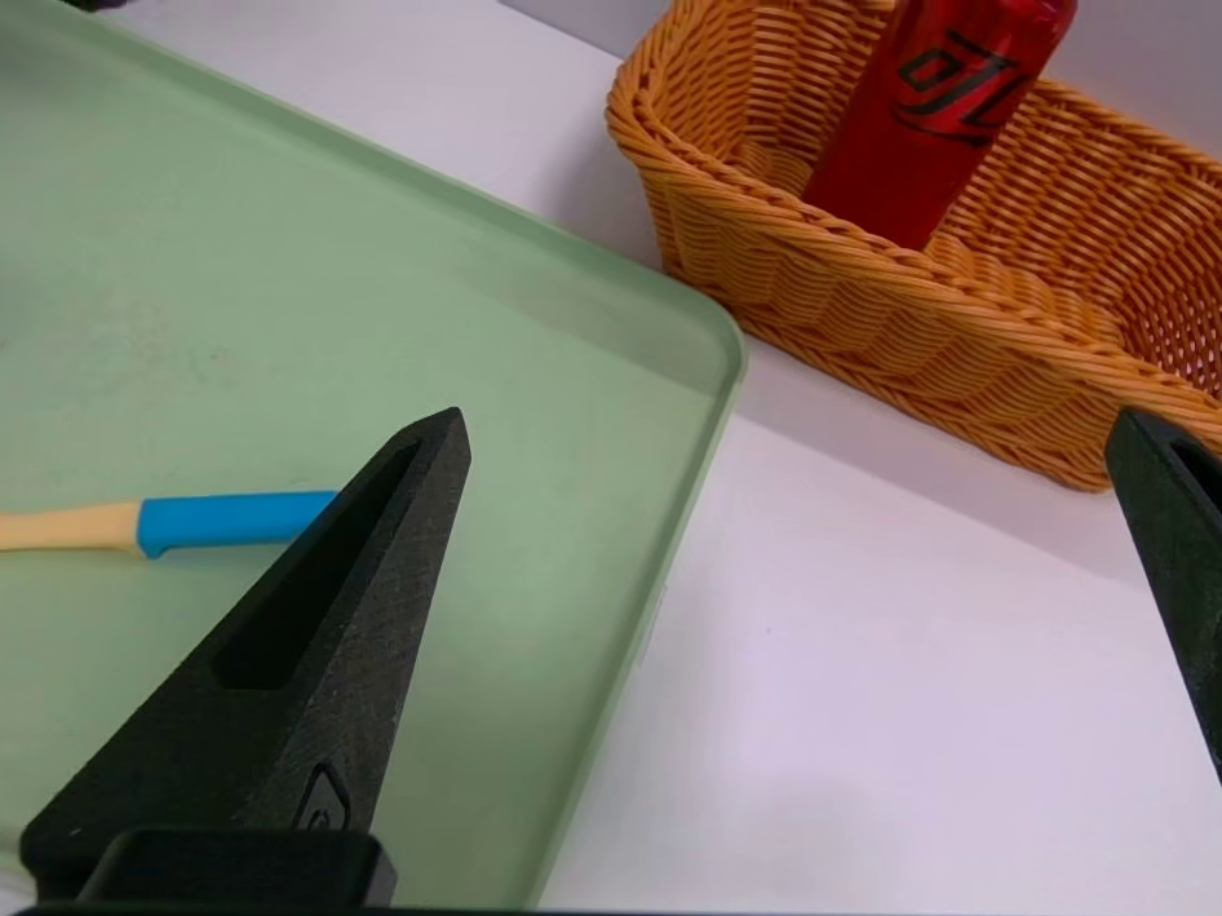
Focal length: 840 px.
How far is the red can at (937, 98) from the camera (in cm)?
29.5
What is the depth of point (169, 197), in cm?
31.4
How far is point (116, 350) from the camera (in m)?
0.272
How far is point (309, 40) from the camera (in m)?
0.394
